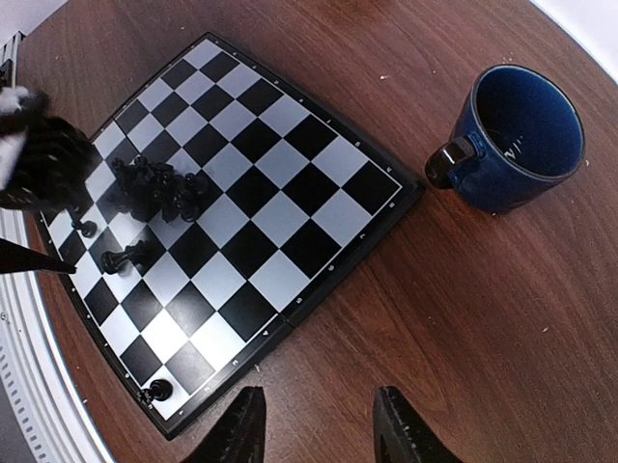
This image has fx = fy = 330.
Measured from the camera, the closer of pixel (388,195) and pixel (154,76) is pixel (388,195).
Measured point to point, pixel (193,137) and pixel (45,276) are 221 mm apart.
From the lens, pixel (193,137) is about 263 mm away.
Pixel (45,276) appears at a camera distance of 263 mm.
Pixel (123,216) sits 251 mm from the camera.
